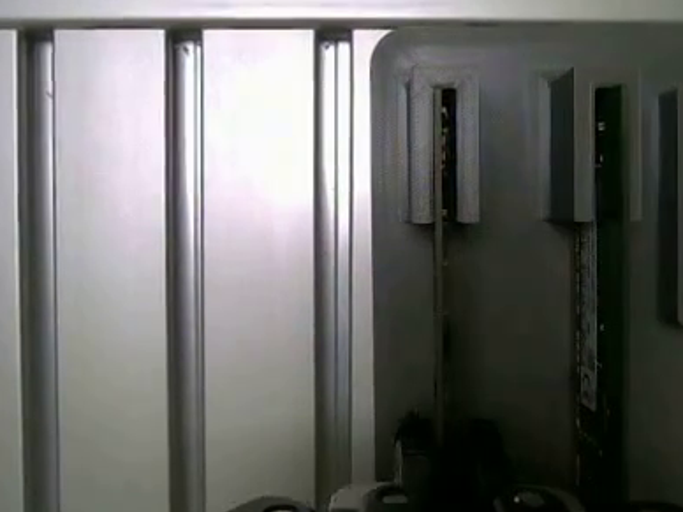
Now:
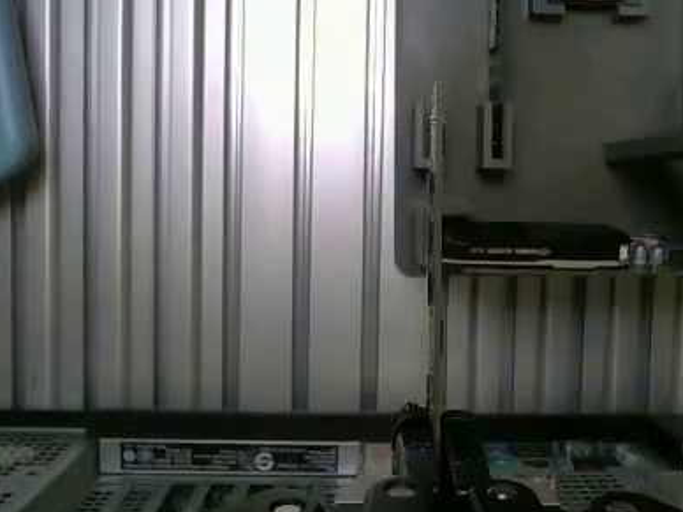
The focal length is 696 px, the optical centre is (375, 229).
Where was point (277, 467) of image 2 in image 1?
out of view
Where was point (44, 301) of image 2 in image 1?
out of view
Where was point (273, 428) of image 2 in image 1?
out of view
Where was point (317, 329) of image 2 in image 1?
out of view
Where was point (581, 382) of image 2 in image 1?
out of view
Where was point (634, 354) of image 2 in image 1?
out of view
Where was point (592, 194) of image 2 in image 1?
out of view
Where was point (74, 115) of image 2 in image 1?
out of view
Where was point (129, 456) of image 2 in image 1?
out of view
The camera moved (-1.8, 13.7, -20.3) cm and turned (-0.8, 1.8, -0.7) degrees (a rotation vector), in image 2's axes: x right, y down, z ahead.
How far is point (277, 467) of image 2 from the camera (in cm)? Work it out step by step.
Match in image 1: out of view, so can't triangulate
Depth ≈ 37.8 cm
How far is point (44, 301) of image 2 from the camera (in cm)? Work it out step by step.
Match in image 1: out of view, so can't triangulate
Depth ≈ 38.5 cm
